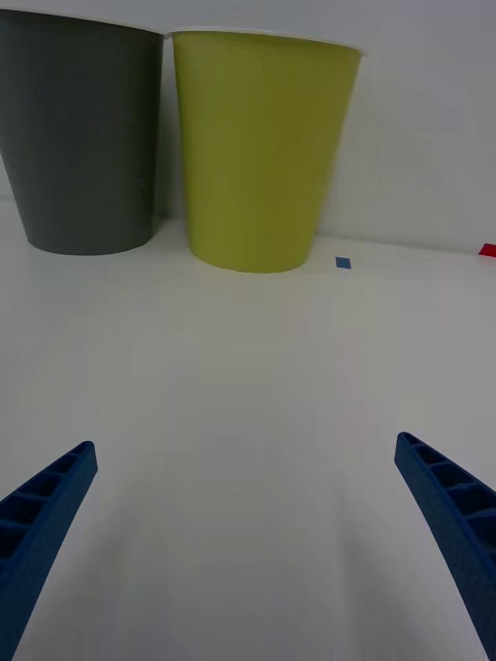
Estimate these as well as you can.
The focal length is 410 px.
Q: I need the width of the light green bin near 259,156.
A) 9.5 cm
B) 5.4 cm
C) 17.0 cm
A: C) 17.0 cm
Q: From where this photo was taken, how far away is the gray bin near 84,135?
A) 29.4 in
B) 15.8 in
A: B) 15.8 in
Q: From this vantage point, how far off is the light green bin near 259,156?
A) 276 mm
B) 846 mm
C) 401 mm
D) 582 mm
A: C) 401 mm
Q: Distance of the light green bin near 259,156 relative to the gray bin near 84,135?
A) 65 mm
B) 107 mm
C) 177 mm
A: C) 177 mm
